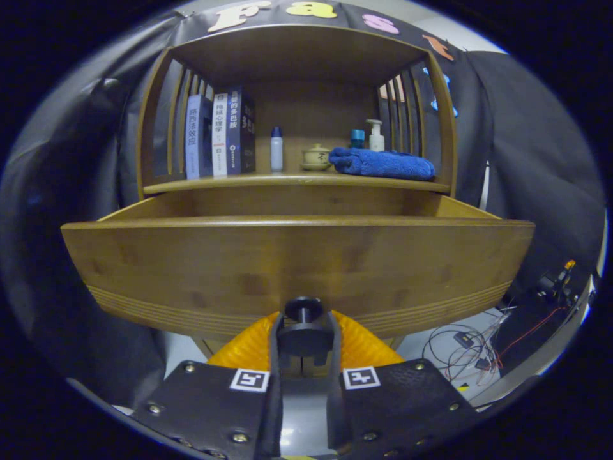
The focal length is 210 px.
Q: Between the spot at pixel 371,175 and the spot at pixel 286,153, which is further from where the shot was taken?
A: spot at pixel 286,153
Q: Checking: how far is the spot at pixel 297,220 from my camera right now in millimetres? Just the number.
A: 125
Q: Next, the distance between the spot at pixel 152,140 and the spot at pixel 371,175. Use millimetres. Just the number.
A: 393
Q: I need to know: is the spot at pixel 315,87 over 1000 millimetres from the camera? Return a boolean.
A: False
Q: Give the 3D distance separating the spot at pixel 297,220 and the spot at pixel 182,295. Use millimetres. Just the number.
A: 116
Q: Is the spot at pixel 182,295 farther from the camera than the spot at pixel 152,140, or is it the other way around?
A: spot at pixel 152,140
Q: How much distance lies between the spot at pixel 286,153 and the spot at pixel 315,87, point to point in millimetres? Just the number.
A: 283
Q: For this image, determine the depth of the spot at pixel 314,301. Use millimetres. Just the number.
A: 141
